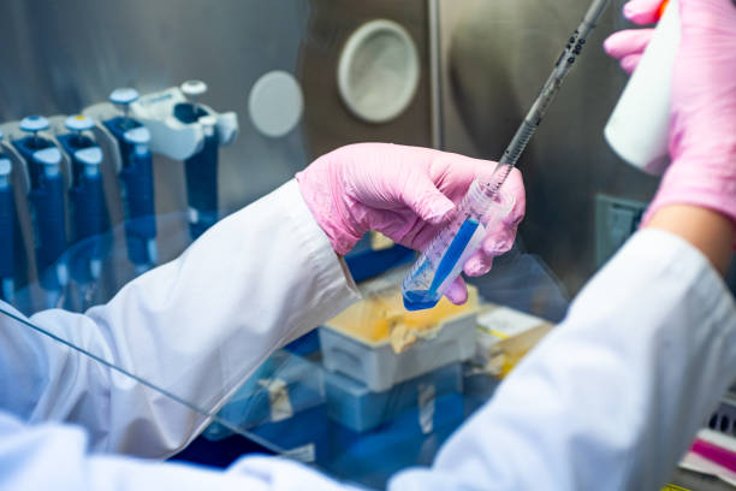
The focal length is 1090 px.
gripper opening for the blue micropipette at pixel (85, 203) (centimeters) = 3.1
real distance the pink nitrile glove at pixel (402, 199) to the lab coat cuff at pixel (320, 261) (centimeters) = 8.1
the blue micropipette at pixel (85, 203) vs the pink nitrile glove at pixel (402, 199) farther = blue micropipette
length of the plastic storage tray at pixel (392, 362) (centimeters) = 11.1
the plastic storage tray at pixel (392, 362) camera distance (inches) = 31.2
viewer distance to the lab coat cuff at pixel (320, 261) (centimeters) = 83.3
